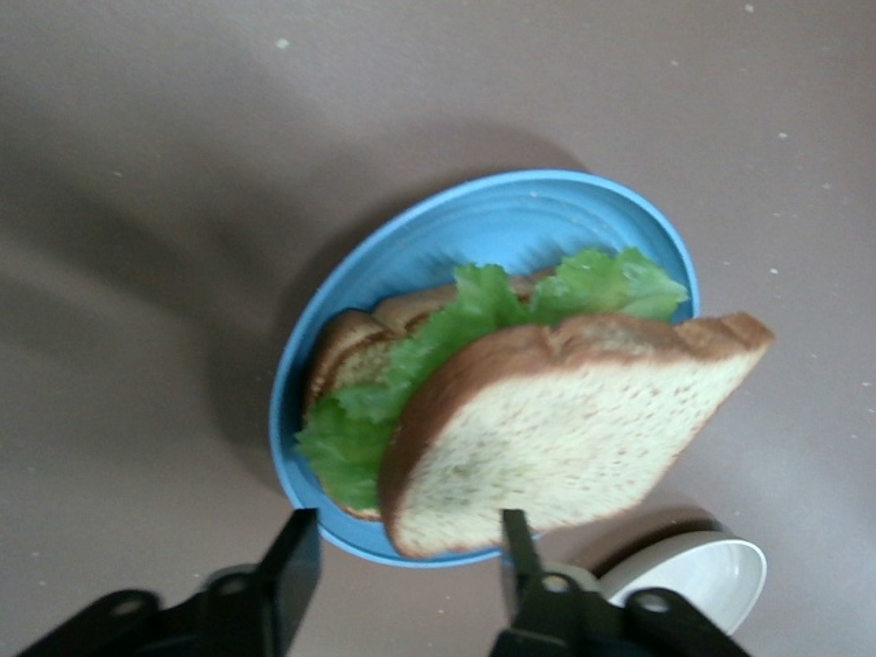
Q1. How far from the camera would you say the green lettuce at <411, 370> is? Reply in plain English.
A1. About 17 cm.

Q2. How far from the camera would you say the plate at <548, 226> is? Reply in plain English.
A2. About 22 cm.

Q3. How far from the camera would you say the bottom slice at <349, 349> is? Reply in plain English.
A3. About 19 cm.

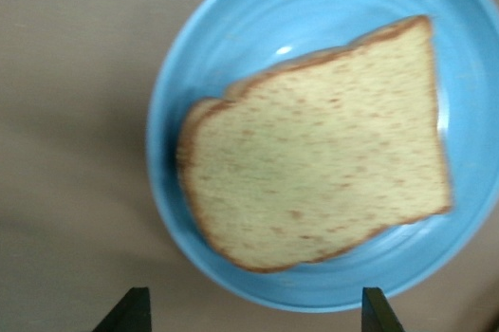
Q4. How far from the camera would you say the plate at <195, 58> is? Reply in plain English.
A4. About 17 cm.

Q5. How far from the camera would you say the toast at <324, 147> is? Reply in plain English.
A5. About 18 cm.

